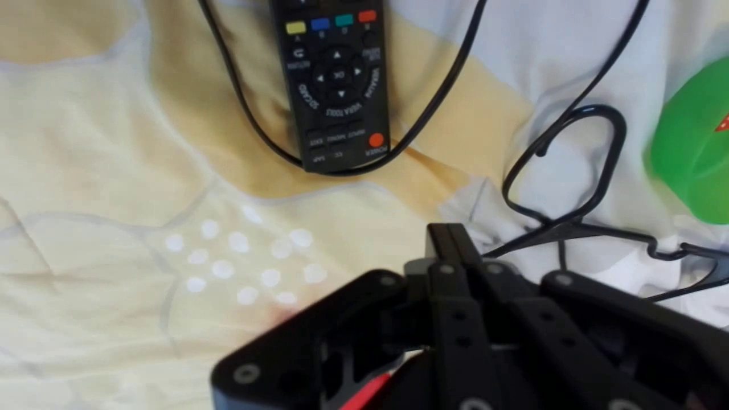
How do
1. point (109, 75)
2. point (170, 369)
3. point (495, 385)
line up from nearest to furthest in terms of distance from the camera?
point (495, 385)
point (109, 75)
point (170, 369)

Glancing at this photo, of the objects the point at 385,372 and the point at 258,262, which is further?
the point at 258,262

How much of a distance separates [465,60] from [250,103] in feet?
0.367

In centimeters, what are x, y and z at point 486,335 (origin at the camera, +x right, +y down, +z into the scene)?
(2.6, 2.8, 9.1)

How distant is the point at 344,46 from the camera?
0.187 meters

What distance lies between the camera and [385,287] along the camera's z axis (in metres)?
0.115

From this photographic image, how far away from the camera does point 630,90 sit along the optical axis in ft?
0.811

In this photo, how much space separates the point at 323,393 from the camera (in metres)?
0.090

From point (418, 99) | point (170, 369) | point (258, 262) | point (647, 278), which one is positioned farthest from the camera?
point (647, 278)

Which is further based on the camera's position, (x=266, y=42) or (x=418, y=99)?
(x=418, y=99)

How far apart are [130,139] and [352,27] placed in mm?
120

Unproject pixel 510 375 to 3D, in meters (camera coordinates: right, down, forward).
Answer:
(0.029, 0.035, 0.086)

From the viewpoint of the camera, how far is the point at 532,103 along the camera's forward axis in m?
0.240

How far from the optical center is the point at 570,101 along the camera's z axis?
0.795 feet

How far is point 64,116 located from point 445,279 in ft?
0.608

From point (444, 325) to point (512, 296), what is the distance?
0.027 meters

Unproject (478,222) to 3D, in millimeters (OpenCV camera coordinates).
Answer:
(78, 11, 294)

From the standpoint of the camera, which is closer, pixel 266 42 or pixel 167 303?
pixel 266 42

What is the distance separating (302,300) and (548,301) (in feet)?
0.723

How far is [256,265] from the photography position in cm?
27.1

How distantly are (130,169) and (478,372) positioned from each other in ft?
0.664

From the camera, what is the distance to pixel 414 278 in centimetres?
13.1

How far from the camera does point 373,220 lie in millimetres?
270
